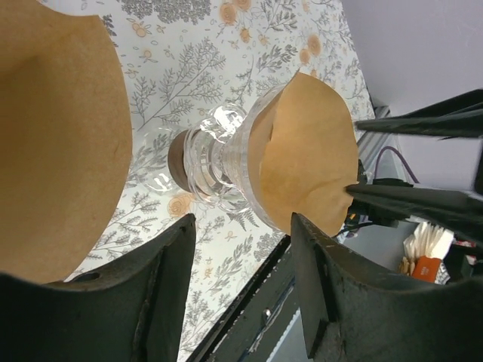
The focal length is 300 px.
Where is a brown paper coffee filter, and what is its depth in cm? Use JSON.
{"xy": [66, 122], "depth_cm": 11.3}
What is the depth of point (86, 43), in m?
0.100
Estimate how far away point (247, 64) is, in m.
0.450
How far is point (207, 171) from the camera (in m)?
0.270
